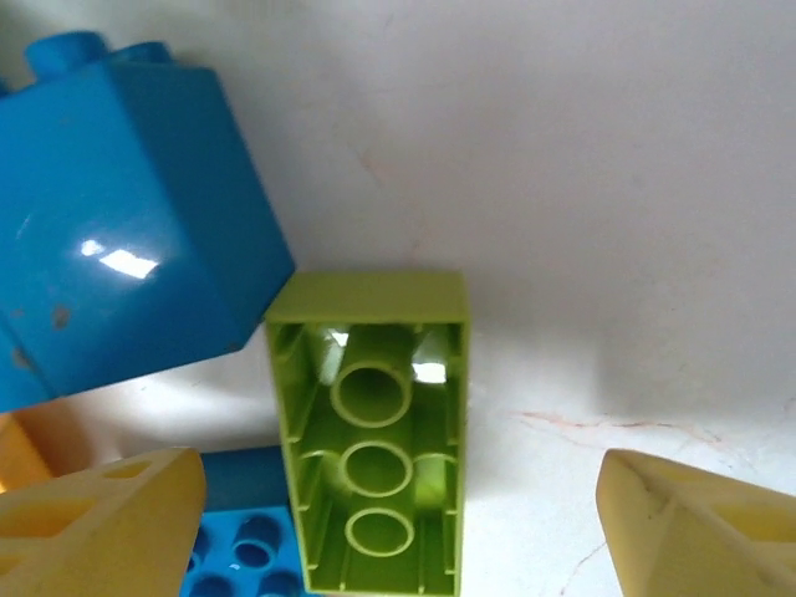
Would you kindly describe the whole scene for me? Several plastic toy building bricks in blue, green and orange are gathered on the left and lower part of a pale surface with reddish vein-like marks. The right side of the surface is mostly empty. Two yellowish gripper fingers reach in from the lower left and lower right edges.
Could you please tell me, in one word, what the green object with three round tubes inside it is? Brick
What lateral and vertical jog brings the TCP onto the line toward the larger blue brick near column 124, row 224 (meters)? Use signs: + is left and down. [+0.035, -0.054]
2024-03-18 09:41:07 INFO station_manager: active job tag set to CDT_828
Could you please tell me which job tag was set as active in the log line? The active job tag was set to CDT_828.
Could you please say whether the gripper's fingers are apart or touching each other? Spread apart
